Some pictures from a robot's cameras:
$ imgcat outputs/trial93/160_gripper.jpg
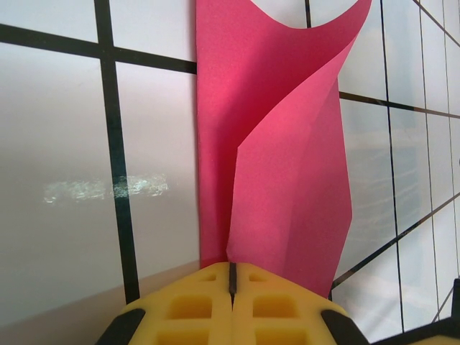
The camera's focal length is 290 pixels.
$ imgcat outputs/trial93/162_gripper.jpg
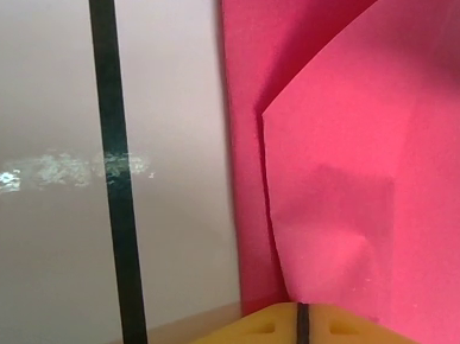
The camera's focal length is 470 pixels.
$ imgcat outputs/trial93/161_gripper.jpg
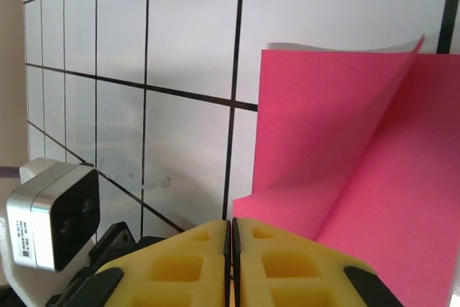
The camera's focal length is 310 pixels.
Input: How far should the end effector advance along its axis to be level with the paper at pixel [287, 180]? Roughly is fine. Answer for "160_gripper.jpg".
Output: 4 centimetres
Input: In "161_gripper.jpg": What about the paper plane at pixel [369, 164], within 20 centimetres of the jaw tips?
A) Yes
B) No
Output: A
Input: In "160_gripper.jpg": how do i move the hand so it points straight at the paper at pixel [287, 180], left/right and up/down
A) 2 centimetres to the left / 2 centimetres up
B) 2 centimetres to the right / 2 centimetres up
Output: B
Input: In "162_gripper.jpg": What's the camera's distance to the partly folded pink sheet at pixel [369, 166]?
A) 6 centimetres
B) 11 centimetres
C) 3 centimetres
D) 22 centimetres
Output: B
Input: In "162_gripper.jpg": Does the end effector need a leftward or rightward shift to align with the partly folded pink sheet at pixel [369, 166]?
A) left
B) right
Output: B
